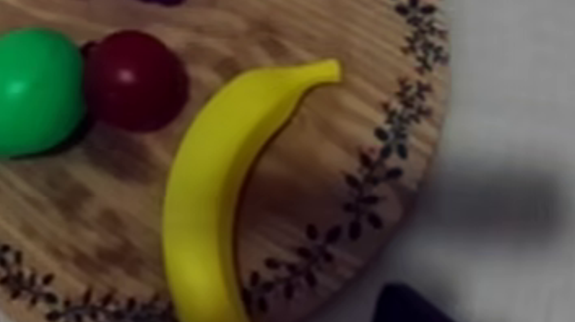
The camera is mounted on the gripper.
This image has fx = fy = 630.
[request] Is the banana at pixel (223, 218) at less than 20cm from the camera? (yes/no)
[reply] no
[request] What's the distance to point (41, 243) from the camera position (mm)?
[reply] I'd say 309mm.
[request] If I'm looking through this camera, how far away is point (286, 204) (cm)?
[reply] Roughly 28.7cm from the viewpoint.
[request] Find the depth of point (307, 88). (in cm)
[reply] Estimated at 29.0cm.
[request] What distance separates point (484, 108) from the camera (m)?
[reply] Point (484, 108) sits about 0.288m away.
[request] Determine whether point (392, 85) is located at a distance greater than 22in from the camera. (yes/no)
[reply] no
